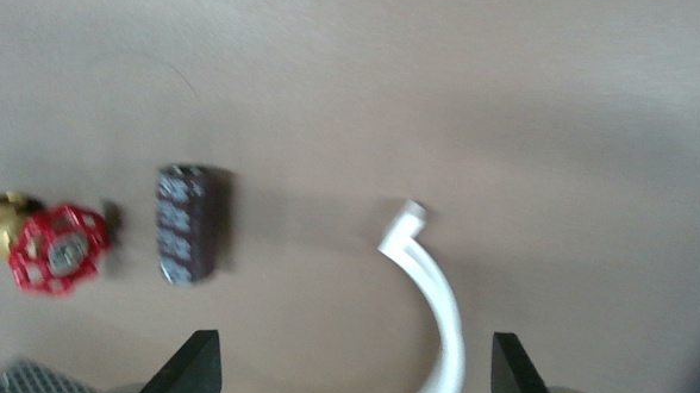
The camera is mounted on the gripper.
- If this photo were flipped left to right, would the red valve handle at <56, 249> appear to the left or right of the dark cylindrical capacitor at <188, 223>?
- Right.
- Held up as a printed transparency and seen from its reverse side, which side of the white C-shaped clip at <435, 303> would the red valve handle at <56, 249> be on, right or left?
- Right.
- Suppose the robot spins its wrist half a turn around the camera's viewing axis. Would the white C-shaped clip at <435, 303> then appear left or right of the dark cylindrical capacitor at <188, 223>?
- Left.
